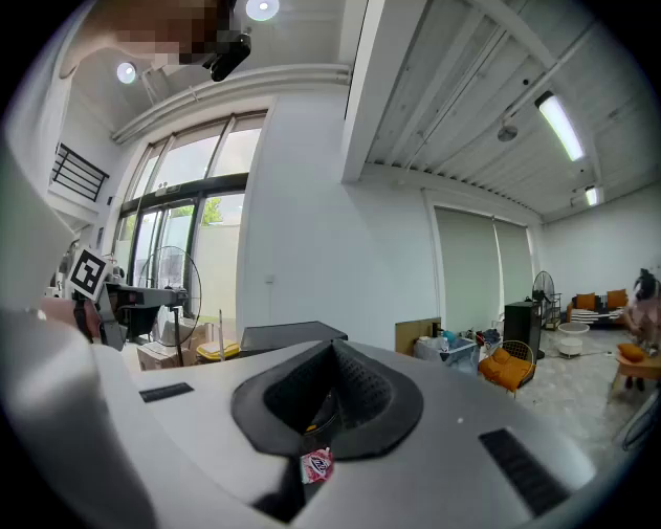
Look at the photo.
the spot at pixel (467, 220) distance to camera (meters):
2.12
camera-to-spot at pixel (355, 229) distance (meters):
1.76
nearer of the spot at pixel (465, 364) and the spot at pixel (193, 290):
spot at pixel (465, 364)
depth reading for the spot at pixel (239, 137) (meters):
2.24
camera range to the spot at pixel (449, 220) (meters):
2.08
